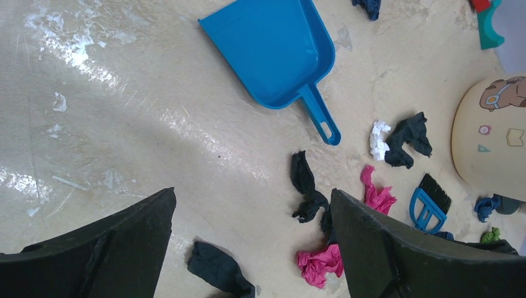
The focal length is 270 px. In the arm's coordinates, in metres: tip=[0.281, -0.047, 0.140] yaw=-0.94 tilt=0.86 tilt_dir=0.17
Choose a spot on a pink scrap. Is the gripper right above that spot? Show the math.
Pink scrap: at (319, 264)
Where the gripper would land: (197, 164)
Gap right in the picture ≈ 0.140 m
Gap up in the picture ≈ -0.127 m
Picture right, in the arm's axes = (cos(yaw), sin(yaw)) = (cos(-0.94), sin(-0.94)) = (0.590, -0.808)
Picture up, in the arm's axes = (-sin(yaw), cos(yaw)) = (0.808, 0.590)
Move = gap right × picture right + gap up × picture up = 0.140 × (0.590, -0.808) + (-0.127) × (0.808, 0.590) = (-0.020, -0.188) m
New position = tip + move = (0.281, -0.047) + (-0.020, -0.188) = (0.261, -0.235) m
Length of the move = √((-0.020)² + (-0.188)²) = 0.189 m
Lined up (within 0.02 m)? 0.189 ≥ 0.02, so no
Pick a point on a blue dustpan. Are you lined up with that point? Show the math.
Blue dustpan: at (273, 49)
Where the gripper would land: (197, 164)
Gap right in the picture ≈ 0.083 m
Gap up in the picture ≈ 0.120 m
Picture right, in the arm's axes = (cos(yaw), sin(yaw)) = (cos(-0.94), sin(-0.94)) = (0.590, -0.808)
Picture up, in the arm's axes = (-sin(yaw), cos(yaw)) = (0.808, 0.590)
Move = gap right × picture right + gap up × picture up = 0.083 × (0.590, -0.808) + 0.120 × (0.808, 0.590) = (0.146, 0.004) m
New position = tip + move = (0.281, -0.047) + (0.146, 0.004) = (0.427, -0.043) m
Length of the move = √(0.146² + 0.004²) = 0.146 m
Lined up (within 0.02 m)? 0.146 ≥ 0.02, so no
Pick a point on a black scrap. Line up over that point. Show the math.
Black scrap: at (220, 270)
Where the gripper would land: (197, 164)
Gap right in the picture ≈ 0.021 m
Gap up in the picture ≈ -0.115 m
Picture right, in the arm's axes = (cos(yaw), sin(yaw)) = (cos(-0.94), sin(-0.94)) = (0.590, -0.808)
Picture up, in the arm's axes = (-sin(yaw), cos(yaw)) = (0.808, 0.590)
Move = gap right × picture right + gap up × picture up = 0.021 × (0.590, -0.808) + (-0.115) × (0.808, 0.590) = (-0.081, -0.085) m
New position = tip + move = (0.281, -0.047) + (-0.081, -0.085) = (0.200, -0.132) m
Length of the move = √((-0.081)² + (-0.085)²) = 0.117 m
Lined up before moving (within 0.02 m)? 0.117 ≥ 0.02, so no
